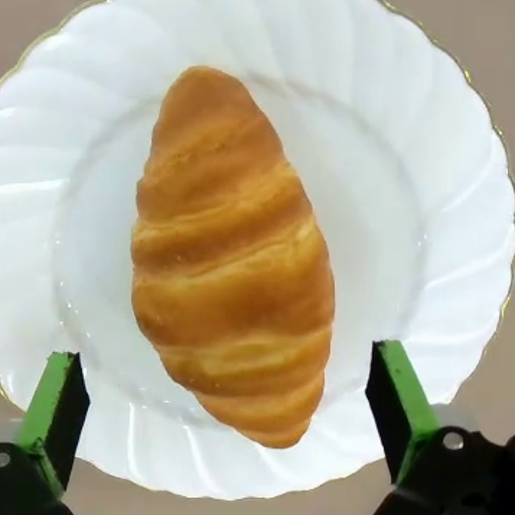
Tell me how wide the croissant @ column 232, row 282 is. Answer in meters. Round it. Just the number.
0.06
